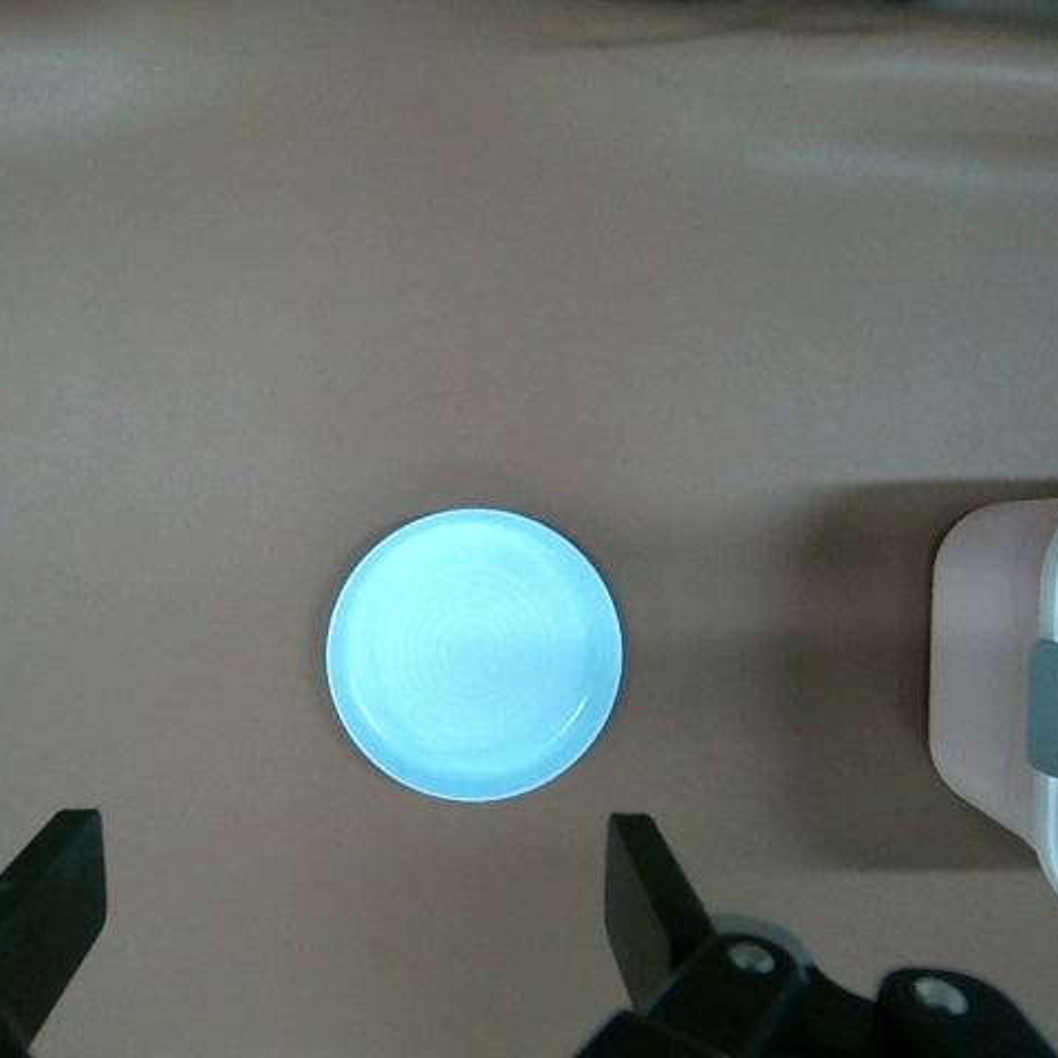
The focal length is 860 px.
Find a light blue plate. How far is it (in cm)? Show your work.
Location: (472, 633)
Opposite edges: (327, 655), (620, 655)
Size in pixels = 620 − 327 = 293 px
Actual size ≈ 18.5 cm
Distance = focal length × actual size ÷ size in pixels = 860 × 18.5 ÷ 293 = 54.3 cm
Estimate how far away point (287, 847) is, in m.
0.56
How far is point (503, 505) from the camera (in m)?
0.55
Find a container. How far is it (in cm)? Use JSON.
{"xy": [1021, 567], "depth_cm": 44.7}
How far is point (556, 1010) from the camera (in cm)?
57.0
